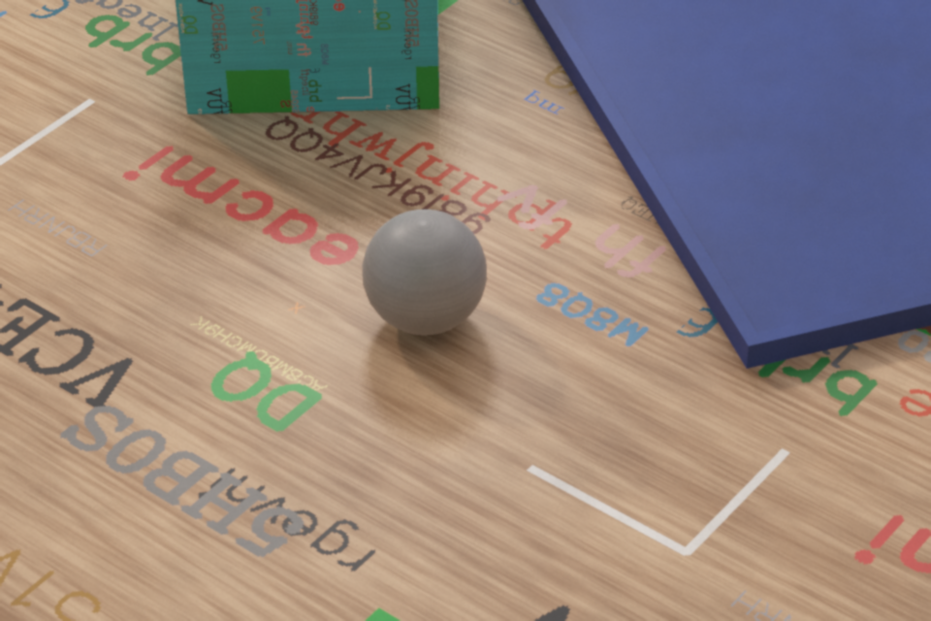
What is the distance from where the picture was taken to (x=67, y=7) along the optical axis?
1.008m

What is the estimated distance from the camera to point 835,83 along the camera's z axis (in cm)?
95.7

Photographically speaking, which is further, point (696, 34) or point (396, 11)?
point (696, 34)

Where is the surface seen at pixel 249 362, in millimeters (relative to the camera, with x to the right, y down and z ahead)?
(-74, 18, 846)

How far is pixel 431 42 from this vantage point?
0.932 metres

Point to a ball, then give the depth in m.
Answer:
(424, 272), 0.826 m

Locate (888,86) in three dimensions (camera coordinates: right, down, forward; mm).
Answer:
(163, -86, 955)

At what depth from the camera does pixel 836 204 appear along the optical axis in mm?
902

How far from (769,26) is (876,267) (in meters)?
0.150

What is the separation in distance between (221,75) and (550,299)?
0.165 metres

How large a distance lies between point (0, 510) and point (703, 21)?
0.360m

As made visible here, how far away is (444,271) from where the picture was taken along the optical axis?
0.827 m

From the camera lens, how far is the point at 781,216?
0.897 metres

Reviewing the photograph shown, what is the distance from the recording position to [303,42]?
930 mm

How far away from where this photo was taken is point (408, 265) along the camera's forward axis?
82.6cm

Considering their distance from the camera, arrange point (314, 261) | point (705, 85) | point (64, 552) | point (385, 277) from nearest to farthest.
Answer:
point (64, 552) → point (385, 277) → point (314, 261) → point (705, 85)

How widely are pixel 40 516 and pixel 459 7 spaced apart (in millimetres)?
314

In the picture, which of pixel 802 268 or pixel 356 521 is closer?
pixel 356 521
